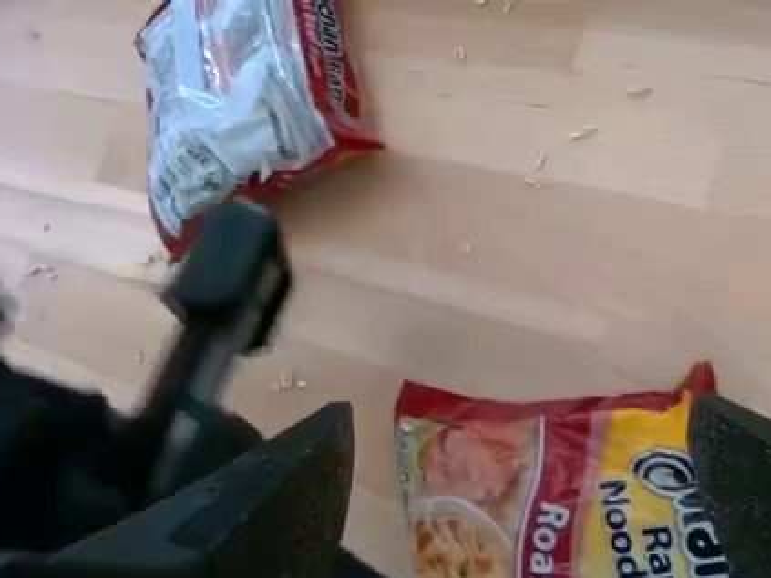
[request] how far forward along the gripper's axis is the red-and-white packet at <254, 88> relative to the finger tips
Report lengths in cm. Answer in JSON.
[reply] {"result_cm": 16.6}
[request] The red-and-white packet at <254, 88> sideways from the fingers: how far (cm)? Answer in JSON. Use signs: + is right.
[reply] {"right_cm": -9.9}
